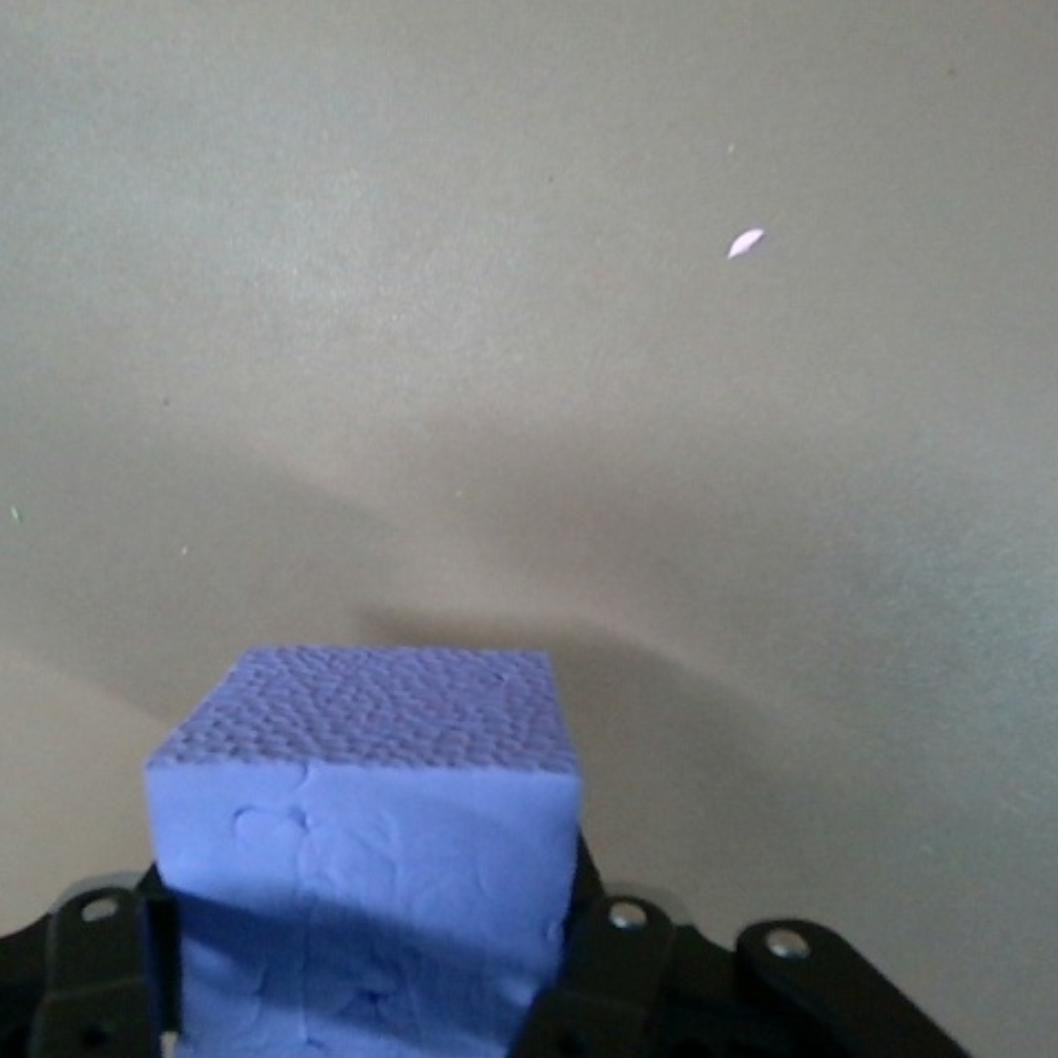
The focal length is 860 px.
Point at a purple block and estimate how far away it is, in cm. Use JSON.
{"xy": [361, 808], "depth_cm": 11.3}
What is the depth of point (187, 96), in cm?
21.8
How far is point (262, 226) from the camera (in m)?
0.221
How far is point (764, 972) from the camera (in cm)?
10.1
